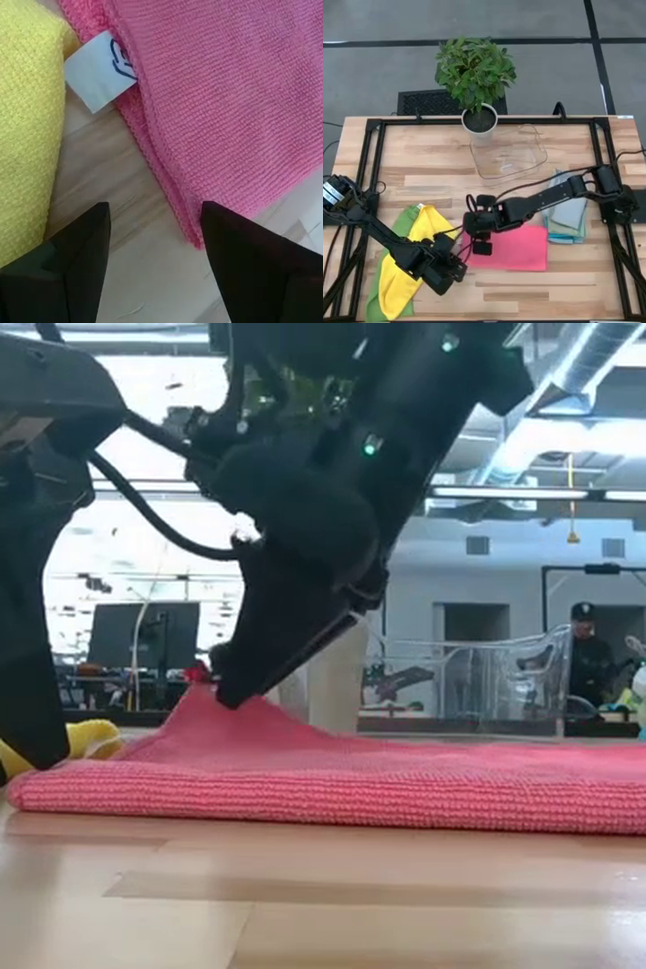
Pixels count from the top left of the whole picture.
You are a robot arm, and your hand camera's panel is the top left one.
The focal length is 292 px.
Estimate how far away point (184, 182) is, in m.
0.110
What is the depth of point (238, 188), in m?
0.117
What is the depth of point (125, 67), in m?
0.101
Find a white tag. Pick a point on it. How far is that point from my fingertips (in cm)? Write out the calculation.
Where the fingertips would meet: at (153, 214), depth ≈ 11.0 cm
White tag: at (101, 74), depth ≈ 9.7 cm
Ahead = object depth − fingertip depth = 9.7 − 11.0 = -1.3 cm
Right of the fingertips ≈ -1.8 cm
Down from the fingertips ≈ -4.9 cm
Total distance = √(ahead² + right² + down²) = √((-1.3)² + (-1.8)² + (-4.9)²) = 5.4 cm
